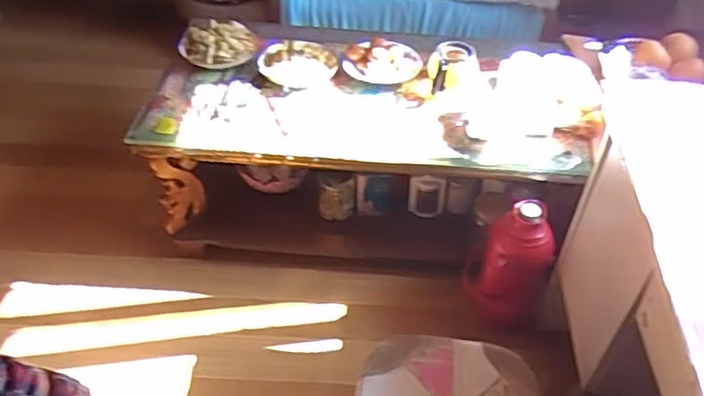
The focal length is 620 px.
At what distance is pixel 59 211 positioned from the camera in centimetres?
207.0

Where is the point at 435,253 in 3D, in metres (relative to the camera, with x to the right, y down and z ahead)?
(0.230, 0.152, 1.692)

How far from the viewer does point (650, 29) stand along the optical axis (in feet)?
6.90

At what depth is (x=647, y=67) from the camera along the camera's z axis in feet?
4.89

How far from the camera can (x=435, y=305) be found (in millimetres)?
1644

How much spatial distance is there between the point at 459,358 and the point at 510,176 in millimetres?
492

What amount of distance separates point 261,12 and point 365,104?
103.7 centimetres

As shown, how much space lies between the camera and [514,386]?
1.17 meters

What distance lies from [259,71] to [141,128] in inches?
14.43

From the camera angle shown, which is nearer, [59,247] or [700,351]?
[700,351]

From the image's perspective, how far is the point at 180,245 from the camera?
71.30 inches

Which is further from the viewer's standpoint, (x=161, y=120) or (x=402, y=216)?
(x=402, y=216)

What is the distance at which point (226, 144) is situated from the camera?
1.56 metres

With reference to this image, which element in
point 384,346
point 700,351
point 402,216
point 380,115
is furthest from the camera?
point 402,216

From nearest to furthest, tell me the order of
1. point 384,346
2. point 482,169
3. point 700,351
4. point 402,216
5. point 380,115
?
point 700,351 → point 384,346 → point 482,169 → point 380,115 → point 402,216

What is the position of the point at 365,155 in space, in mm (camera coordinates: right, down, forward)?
(34, -102, 1493)

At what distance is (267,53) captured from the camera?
5.690 feet

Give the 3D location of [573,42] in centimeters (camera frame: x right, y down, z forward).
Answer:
(63.2, -44.2, 174.8)

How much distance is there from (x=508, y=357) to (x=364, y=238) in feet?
2.11

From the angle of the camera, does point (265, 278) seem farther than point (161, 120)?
Yes

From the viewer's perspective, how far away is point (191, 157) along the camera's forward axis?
5.244ft

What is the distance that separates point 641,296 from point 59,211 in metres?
1.78

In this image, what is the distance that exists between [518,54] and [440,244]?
548 millimetres
